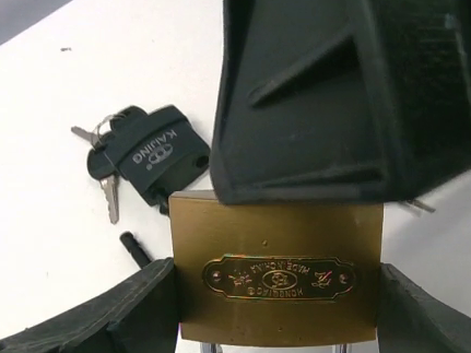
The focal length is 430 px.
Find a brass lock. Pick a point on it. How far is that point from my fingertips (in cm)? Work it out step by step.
Where the fingertips would meet: pixel (278, 268), depth ≈ 15.0 cm
Brass lock: pixel (273, 274), depth ≈ 13.2 cm
Forward = object depth - fingertip depth = 13.2 - 15.0 = -1.8 cm
Right of the fingertips ≈ -0.1 cm
Down from the fingertips ≈ 0.0 cm
Distance = sqrt(forward^2 + right^2 + down^2) = sqrt((-1.8)^2 + (-0.1)^2 + 0.0^2) = 1.8 cm
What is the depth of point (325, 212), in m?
0.128
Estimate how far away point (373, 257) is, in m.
0.133
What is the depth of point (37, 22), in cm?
43.7
